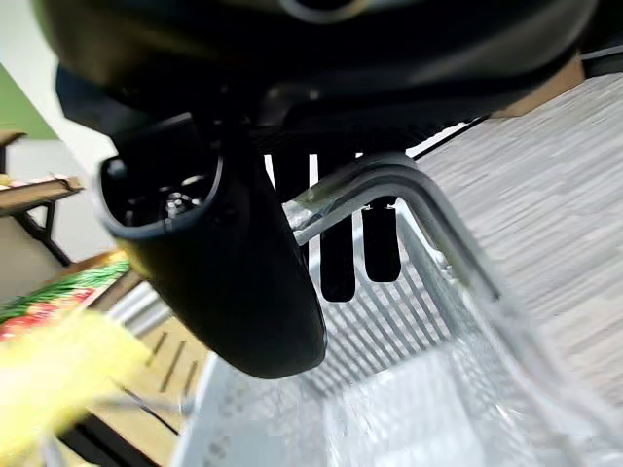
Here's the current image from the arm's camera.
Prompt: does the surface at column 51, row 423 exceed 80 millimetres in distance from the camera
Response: Yes.

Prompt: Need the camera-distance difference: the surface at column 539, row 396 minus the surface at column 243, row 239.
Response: The surface at column 539, row 396 is farther from the camera than the surface at column 243, row 239 by 68 millimetres.

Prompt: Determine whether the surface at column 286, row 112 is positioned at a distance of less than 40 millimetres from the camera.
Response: No.

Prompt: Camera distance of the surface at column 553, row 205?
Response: In camera coordinates, the surface at column 553, row 205 has a depth of 1226 millimetres.

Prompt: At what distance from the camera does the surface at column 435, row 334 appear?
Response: The depth of the surface at column 435, row 334 is 422 millimetres.

